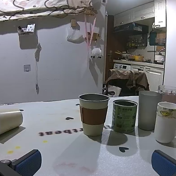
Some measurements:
<question>How wide is the green tin at [124, 115], so I know how far to open the claw?
A) 2.3 cm B) 6.9 cm C) 4.0 cm D) 11.9 cm</question>
<answer>B</answer>
<question>Which one's nearer, the grey tumbler at [148, 110] or the white table at [56, 150]?
A) the grey tumbler B) the white table</question>
<answer>B</answer>
